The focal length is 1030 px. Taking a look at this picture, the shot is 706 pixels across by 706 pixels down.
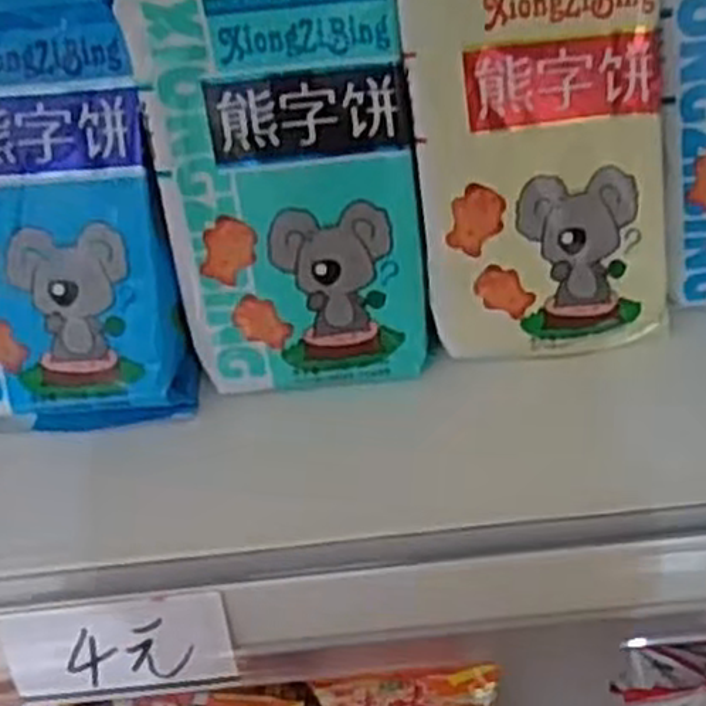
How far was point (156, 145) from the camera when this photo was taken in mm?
365

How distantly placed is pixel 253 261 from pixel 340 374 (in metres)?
0.05

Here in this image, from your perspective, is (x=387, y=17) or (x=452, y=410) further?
(x=452, y=410)

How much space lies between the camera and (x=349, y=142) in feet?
1.19

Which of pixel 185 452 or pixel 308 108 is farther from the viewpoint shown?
pixel 185 452

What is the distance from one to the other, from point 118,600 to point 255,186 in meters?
0.15

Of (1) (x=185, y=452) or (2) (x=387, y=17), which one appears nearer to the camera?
(2) (x=387, y=17)

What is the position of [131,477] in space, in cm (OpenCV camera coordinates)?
(-8.1, 4.6, 38.7)

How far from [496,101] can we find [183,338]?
14.3cm

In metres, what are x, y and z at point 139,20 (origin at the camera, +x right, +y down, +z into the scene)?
(-0.067, -0.105, 0.349)

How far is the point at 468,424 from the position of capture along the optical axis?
0.40m

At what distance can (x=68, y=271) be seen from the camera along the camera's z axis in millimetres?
380

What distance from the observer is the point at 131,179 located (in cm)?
37.3

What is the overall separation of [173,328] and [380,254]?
0.08 m

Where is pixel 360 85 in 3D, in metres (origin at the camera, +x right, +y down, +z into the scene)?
(0.003, -0.089, 0.355)

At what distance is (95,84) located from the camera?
0.37 meters

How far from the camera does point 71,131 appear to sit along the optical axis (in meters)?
0.37

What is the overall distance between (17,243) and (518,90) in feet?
0.60

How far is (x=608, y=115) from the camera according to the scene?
1.155 feet

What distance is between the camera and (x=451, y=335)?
0.39 m

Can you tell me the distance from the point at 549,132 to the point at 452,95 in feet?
0.12
